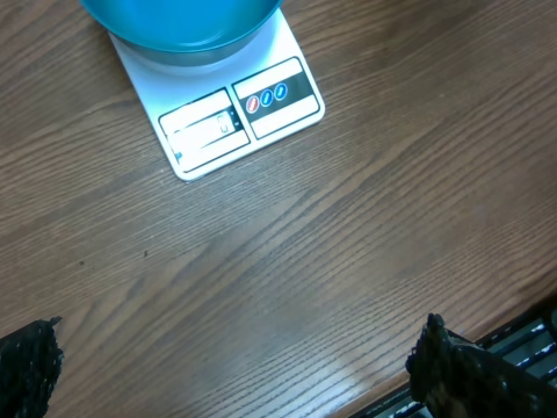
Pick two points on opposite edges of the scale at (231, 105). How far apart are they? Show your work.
True size ≈ 15.1 cm
Opposite edges: (146, 110), (295, 41)
Size in pixels = √((295 - 146)² + (110 - 41)²) = 164 px
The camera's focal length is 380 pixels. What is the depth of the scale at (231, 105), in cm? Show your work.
Distance = focal length · true size / size in pixels = 380 · 15.1 / 164 = 35.0 cm
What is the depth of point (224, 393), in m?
0.342
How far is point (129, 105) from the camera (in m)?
0.353
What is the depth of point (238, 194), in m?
0.355
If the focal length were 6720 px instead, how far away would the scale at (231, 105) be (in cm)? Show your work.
Distance = focal length · true size / size in pixels = 6720 · 15.1 / 164 = 618.7 cm
